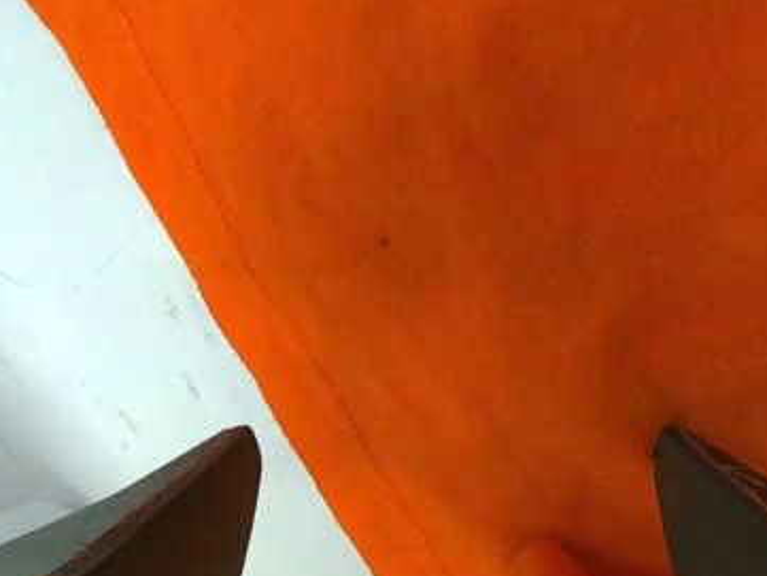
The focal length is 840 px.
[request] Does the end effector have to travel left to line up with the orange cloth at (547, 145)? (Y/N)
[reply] N
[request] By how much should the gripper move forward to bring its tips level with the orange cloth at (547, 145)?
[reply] 3.1 cm
